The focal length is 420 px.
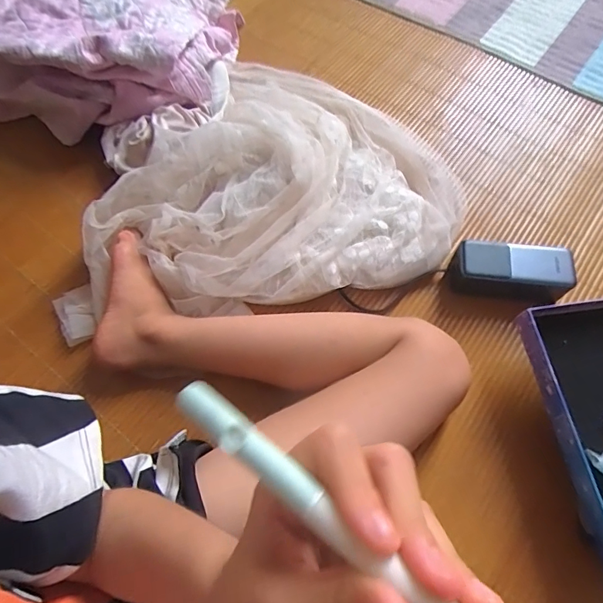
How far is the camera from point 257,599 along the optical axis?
0.135 metres

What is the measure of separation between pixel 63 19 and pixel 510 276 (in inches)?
28.35

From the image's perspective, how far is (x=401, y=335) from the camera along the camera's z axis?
43.6cm

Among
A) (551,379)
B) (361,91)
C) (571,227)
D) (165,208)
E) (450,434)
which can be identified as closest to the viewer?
(551,379)

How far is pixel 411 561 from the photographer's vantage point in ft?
0.376

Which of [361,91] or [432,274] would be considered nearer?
[432,274]

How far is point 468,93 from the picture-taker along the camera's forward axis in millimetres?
683

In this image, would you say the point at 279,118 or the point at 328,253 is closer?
the point at 328,253

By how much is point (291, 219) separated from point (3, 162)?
0.520 m

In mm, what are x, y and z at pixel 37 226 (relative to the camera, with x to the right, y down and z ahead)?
(-372, -106, 598)

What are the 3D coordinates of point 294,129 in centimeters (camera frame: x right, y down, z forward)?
(-0.9, -23.6, 58.0)

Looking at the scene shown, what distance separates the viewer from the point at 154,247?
1.701 ft

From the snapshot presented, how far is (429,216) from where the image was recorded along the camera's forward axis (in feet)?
1.796

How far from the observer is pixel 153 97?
0.623 meters

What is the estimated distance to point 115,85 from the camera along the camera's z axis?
2.043 ft

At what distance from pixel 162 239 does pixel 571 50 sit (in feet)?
2.436

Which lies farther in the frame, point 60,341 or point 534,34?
point 534,34

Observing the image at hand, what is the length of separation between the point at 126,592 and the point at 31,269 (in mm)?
471

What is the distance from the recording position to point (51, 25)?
635mm

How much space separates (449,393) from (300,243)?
241mm

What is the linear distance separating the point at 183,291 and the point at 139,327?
68mm

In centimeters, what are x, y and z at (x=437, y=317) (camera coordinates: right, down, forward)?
(17.1, 2.0, 53.2)

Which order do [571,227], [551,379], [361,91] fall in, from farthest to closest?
[361,91] → [571,227] → [551,379]
